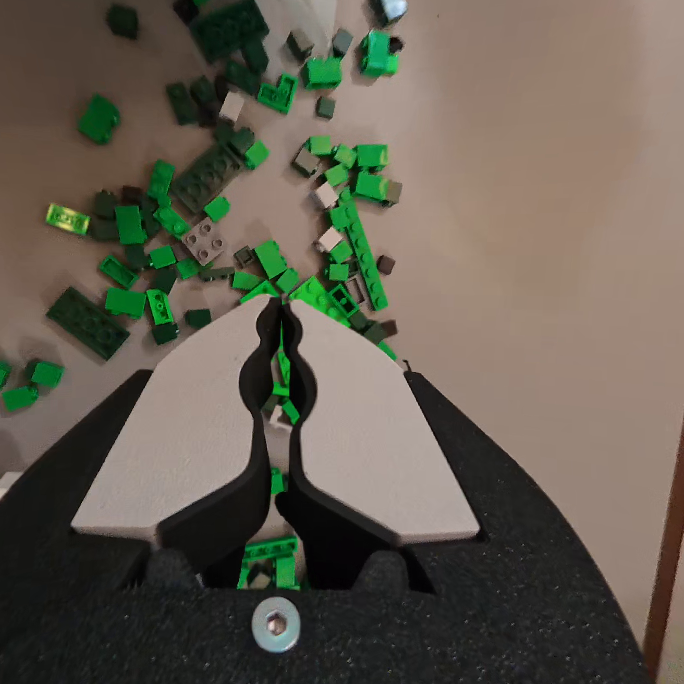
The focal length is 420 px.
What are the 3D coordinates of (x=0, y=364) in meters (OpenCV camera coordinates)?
(-0.145, 0.010, 0.157)

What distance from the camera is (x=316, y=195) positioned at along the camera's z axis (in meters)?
0.199

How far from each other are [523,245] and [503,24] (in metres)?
0.116

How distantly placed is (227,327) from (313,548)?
0.186ft

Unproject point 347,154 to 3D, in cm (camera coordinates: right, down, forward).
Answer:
(0.0, -8.9, 20.0)

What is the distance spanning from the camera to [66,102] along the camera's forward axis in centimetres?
15.8

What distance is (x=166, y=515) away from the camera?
0.062 m

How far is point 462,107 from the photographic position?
230mm

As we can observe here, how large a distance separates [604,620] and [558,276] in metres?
0.240

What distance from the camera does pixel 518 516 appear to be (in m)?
0.071

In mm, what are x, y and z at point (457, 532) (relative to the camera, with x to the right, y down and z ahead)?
(16, 29, 67)

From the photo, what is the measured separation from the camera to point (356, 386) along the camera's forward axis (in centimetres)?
9.2

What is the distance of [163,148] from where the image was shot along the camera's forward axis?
0.175 m

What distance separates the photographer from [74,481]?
0.064m

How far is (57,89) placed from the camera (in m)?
0.156

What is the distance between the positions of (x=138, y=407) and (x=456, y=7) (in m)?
0.250

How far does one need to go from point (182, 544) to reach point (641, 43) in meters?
0.347
